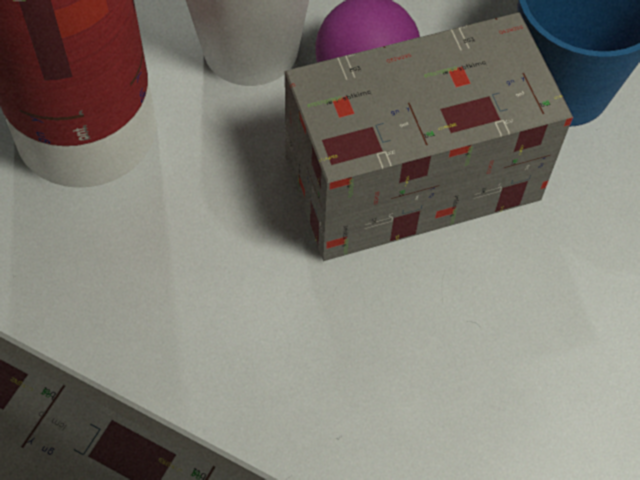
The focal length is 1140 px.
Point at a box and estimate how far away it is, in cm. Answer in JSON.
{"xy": [422, 134], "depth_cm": 52.6}
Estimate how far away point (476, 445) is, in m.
0.539
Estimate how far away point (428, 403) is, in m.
0.548
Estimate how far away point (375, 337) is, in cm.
56.4
